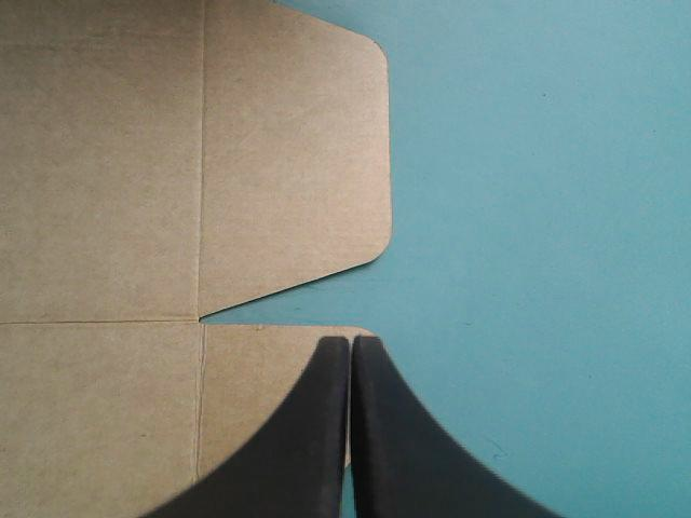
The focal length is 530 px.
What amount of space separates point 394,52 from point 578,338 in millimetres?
191

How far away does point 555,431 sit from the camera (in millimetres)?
267

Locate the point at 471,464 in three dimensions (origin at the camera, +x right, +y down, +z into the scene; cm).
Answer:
(1.7, 3.1, 7.2)

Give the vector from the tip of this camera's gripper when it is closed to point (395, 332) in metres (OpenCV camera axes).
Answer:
(0.025, 0.018, 0.149)

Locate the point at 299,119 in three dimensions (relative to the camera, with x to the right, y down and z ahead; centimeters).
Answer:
(-2.5, -6.5, 30.0)

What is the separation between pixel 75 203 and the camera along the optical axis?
274 mm

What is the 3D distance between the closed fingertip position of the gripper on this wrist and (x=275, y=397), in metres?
0.15

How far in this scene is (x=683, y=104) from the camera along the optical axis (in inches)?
12.84

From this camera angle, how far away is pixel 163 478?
0.798 ft

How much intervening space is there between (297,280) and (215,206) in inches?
2.30

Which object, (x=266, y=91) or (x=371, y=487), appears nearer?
(x=371, y=487)

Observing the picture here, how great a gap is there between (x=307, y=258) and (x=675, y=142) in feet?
0.75

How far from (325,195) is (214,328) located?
0.09 m

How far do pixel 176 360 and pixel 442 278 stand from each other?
0.14 metres

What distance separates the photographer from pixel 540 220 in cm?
29.6

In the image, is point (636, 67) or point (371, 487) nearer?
point (371, 487)

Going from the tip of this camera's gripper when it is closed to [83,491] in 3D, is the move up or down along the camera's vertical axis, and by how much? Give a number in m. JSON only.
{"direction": "down", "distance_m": 0.082}

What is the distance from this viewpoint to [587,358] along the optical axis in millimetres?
278

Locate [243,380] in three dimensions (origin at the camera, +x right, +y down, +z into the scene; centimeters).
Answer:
(-4.9, 7.1, 25.8)

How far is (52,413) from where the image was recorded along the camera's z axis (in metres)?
0.25

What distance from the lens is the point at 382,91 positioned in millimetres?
311

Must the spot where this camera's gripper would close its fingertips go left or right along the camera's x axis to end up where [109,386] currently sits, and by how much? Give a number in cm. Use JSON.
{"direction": "left", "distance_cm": 11.1}

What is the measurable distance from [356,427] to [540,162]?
0.25 meters

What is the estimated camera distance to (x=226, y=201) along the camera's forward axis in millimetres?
283

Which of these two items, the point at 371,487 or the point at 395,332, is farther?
the point at 395,332
